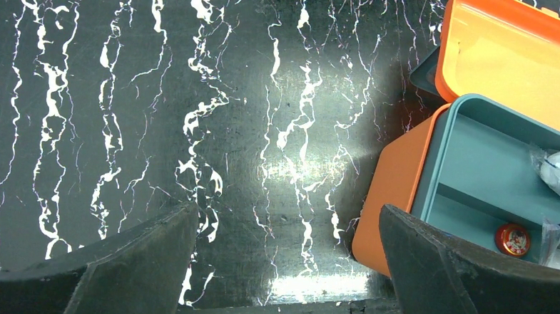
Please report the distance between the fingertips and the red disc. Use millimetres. Distance is 206 millimetres.
